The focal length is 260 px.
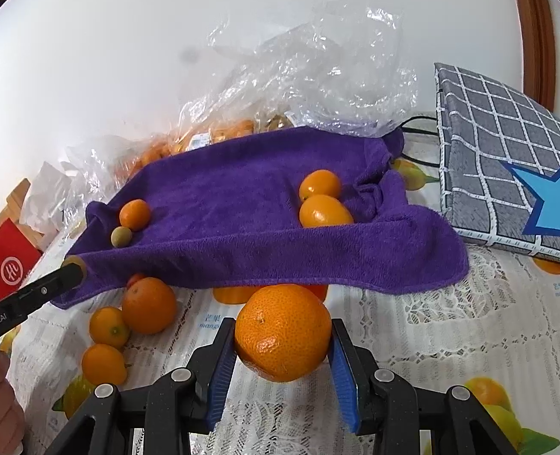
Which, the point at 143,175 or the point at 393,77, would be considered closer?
the point at 393,77

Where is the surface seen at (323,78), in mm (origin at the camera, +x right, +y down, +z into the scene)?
(59, -207, 319)

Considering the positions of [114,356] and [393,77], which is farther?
[393,77]

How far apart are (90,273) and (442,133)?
0.398 metres

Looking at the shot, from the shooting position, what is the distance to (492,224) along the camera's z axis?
0.137 metres

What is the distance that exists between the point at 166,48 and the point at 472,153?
0.531 m

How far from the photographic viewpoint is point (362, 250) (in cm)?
14.2

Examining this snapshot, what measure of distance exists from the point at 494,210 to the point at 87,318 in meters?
0.356

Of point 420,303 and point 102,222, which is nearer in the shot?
point 420,303

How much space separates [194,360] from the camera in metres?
0.079

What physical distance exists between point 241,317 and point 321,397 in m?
0.058

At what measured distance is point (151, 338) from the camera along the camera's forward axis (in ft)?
0.528

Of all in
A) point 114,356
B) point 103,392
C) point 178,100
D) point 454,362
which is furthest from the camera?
point 178,100

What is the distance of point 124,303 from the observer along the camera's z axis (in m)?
0.156

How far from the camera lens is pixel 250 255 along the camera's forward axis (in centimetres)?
16.4

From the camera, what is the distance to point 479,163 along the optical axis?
0.655ft

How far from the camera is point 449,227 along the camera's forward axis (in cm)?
14.1

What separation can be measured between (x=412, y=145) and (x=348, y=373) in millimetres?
300

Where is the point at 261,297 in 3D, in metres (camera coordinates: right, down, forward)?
(-0.008, 0.029, 0.106)

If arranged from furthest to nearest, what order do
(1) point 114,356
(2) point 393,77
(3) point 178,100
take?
(3) point 178,100 > (2) point 393,77 > (1) point 114,356

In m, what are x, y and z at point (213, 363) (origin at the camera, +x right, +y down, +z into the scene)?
(-0.023, 0.045, 0.078)

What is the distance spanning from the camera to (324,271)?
158mm
